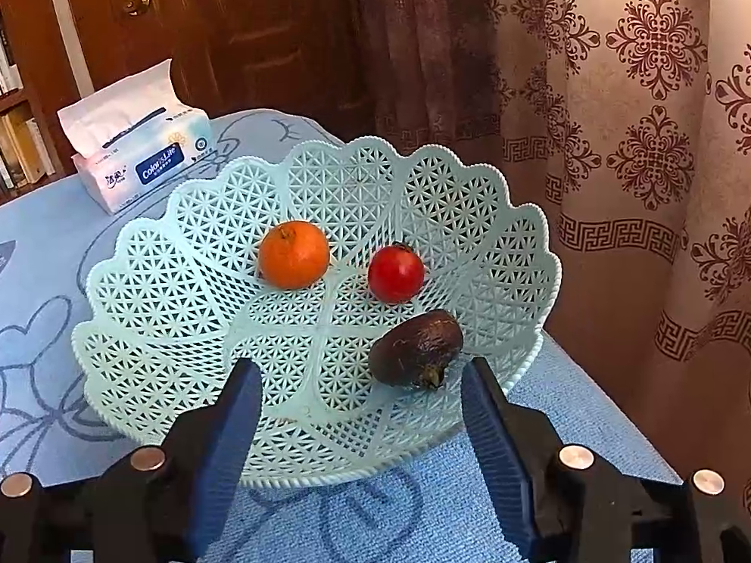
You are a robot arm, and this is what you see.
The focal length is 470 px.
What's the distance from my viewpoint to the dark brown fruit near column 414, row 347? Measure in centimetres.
17.6 centimetres.

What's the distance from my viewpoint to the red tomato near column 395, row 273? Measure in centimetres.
22.5 centimetres.

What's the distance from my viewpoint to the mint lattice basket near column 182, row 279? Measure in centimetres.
24.8 centimetres.

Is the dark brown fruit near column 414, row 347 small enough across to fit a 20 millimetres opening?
No.

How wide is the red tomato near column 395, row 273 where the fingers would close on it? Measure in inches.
1.1 inches.

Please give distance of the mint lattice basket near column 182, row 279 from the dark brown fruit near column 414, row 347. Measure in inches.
5.6 inches.

